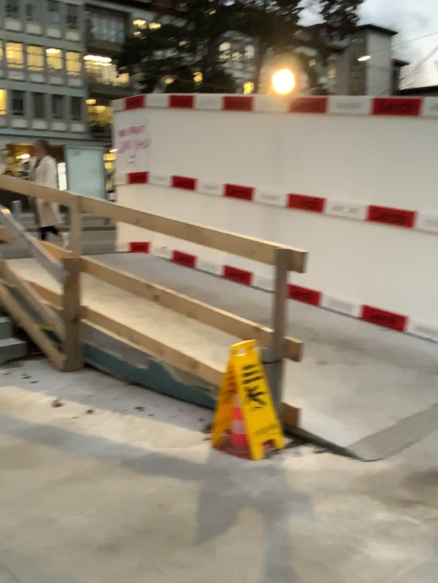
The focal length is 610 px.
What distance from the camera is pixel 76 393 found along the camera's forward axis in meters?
4.67

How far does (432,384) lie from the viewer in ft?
14.5

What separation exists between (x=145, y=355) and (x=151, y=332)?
0.66ft

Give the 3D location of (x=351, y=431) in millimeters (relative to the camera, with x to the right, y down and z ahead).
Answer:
(782, 829, 3632)

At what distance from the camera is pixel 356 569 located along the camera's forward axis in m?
2.34

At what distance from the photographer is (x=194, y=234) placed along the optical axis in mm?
4134

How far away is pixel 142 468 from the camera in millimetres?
3255

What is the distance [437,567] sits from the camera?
2.37 meters

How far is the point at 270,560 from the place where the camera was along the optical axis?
2.39 metres

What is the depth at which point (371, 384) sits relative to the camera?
4.35m

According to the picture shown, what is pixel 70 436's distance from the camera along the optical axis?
3752 millimetres

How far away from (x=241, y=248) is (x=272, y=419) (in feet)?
3.46

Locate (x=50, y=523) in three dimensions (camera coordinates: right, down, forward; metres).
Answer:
(-0.75, 1.03, 2.67)

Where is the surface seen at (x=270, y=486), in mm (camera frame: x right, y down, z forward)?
(254, 967, 3025)

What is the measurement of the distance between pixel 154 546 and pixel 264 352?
1407 mm
